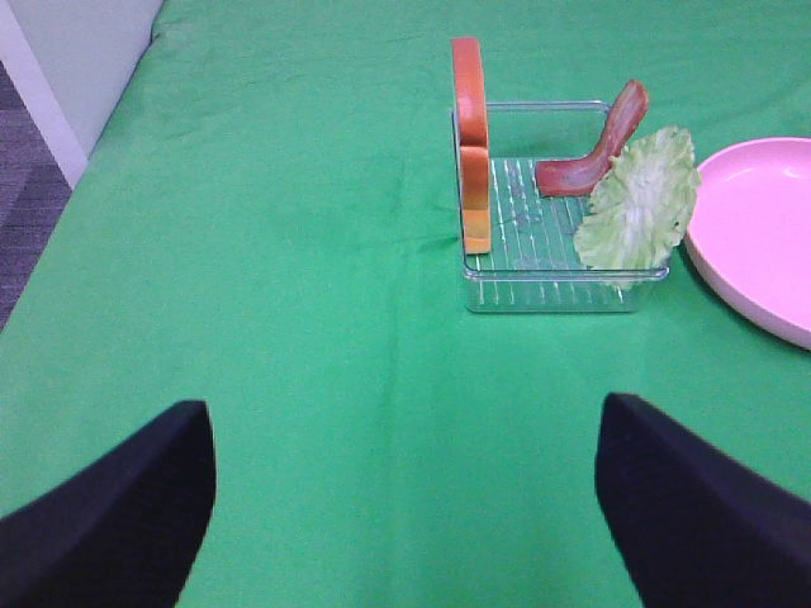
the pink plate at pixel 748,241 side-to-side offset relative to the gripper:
26.7 centimeters right
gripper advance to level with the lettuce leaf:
32.7 centimeters
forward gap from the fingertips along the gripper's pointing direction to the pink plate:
35.1 centimeters
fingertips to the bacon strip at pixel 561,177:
44.6 centimeters
